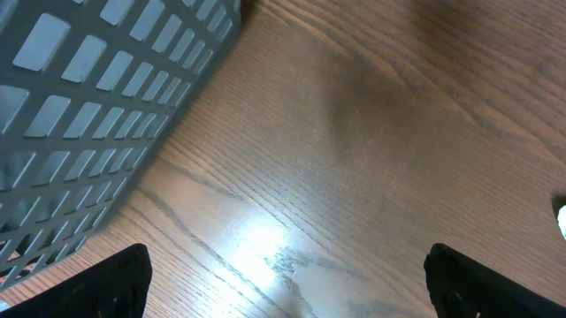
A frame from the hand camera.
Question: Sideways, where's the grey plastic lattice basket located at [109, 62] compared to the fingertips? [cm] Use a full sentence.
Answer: In the left-right direction, the grey plastic lattice basket is displaced from the claw by 9.9 cm to the left.

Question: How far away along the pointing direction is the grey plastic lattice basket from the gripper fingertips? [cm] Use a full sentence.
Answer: Looking down the gripper's axis, the fingertips are behind the grey plastic lattice basket by 9.9 cm.

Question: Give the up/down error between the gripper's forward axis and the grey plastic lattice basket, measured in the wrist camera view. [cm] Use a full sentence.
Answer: Looking through the wrist camera, the vertical separation between the gripper's forward line and the grey plastic lattice basket is 5.1 cm up.

